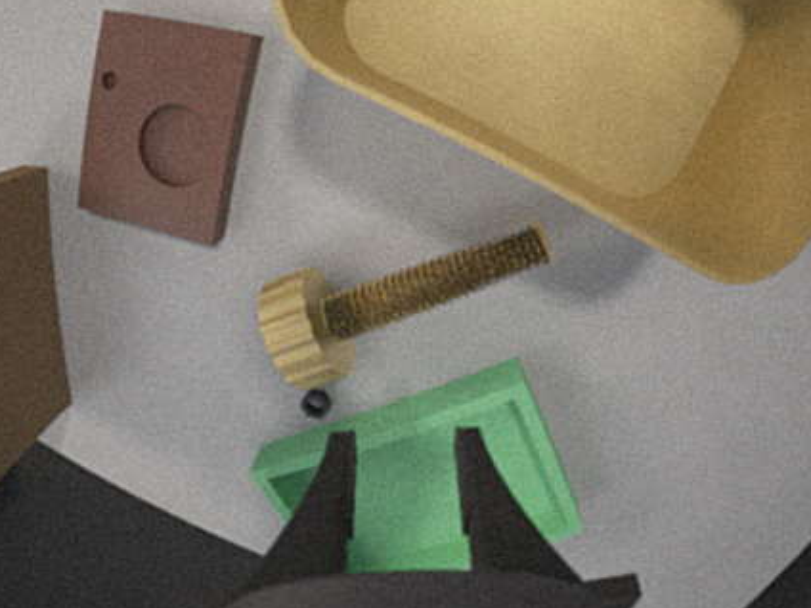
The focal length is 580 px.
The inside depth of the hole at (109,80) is 0.2 inches.
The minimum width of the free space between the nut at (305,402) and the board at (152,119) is 3.2 inches.
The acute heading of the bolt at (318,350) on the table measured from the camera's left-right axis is 22°.
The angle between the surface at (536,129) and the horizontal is 0°.
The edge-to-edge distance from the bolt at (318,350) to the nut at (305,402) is 0.8 inches.
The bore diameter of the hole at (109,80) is 0.3 inches.
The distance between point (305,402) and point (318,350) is 2.6 inches.
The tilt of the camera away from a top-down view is 23°.
